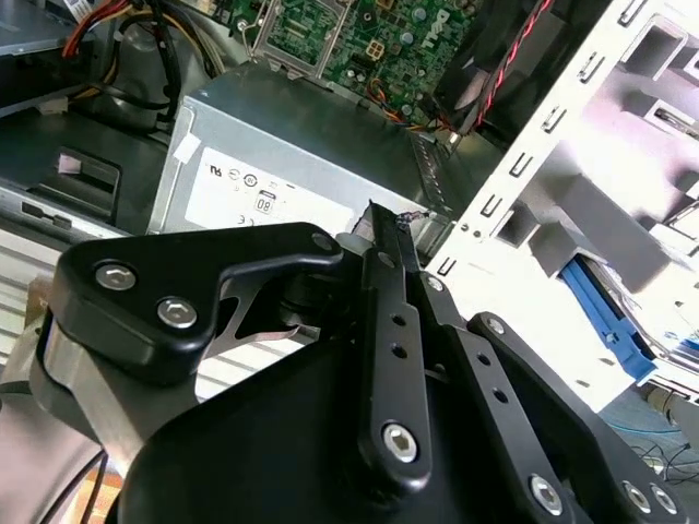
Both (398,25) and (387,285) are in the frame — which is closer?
(387,285)

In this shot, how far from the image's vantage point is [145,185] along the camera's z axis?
300 millimetres

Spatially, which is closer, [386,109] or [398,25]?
[398,25]

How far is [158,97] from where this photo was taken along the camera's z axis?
1.113 ft

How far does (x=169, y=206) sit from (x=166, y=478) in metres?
0.19

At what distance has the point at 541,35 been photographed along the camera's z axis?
173 mm

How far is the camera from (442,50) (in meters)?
0.30

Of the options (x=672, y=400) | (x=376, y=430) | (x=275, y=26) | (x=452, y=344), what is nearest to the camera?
(x=376, y=430)

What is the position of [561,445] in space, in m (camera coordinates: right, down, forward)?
(0.045, 0.039, 0.090)

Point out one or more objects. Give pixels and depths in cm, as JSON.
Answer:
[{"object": "power-supply box", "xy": [284, 175], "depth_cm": 21.0}]

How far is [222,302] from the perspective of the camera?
9.7cm

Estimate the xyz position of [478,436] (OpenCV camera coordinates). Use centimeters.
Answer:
(2.3, 3.1, 7.6)

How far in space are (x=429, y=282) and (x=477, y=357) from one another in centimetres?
3.5

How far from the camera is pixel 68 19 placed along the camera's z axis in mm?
303

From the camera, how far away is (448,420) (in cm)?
8.2

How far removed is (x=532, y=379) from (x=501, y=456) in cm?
3.8

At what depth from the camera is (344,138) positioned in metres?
0.25

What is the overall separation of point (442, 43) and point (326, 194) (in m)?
0.17
